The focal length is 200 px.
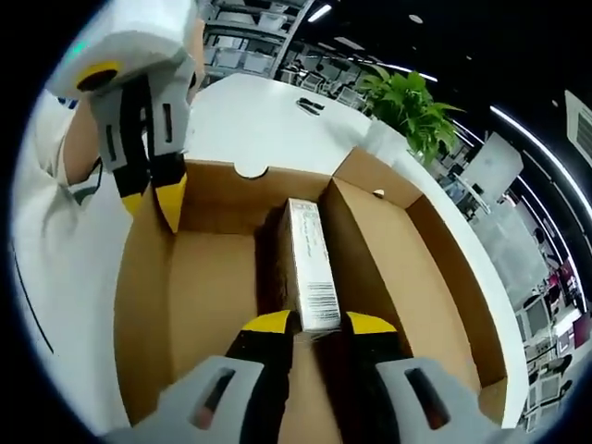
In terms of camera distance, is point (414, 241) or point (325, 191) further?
point (414, 241)

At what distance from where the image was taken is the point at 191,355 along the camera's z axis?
0.349 feet

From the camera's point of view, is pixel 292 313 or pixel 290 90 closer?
pixel 292 313

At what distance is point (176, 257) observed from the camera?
15.4 centimetres

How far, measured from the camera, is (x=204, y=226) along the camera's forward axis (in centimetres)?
17.7

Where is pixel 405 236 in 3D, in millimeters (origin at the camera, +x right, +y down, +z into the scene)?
(101, 12, 191)

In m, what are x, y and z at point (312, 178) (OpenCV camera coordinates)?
(0.001, -0.039, 0.163)

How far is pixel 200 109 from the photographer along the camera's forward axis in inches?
15.30

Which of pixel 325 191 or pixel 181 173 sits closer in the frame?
pixel 181 173

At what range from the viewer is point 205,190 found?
14.4cm

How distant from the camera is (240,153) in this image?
31.5 cm

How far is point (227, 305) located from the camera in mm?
150

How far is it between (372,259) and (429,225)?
0.529 feet

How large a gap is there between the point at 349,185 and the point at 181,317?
0.19 m

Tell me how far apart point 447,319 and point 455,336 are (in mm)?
24

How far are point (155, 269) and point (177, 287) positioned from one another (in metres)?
0.04

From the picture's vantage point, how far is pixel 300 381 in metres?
0.13
